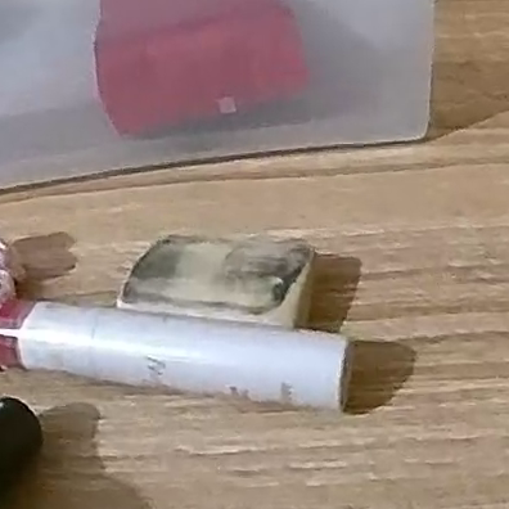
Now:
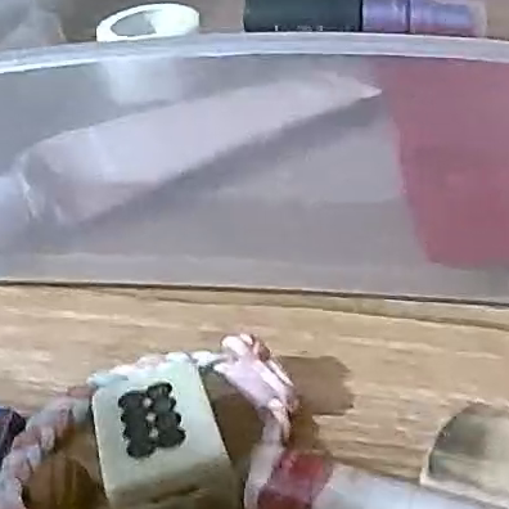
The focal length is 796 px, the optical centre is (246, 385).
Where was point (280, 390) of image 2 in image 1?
[0, 257]
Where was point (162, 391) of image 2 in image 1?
out of view
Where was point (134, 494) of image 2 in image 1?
out of view
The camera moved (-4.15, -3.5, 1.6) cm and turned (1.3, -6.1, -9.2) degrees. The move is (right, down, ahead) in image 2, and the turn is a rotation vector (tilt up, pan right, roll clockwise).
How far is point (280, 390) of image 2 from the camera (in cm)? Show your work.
In image 1: (0, 257)
Lens distortion: too large to triangulate
Depth by eye ~ 17.1 cm
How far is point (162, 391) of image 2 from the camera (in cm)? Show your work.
In image 1: out of view, so can't triangulate
Depth by eye ~ 16.8 cm
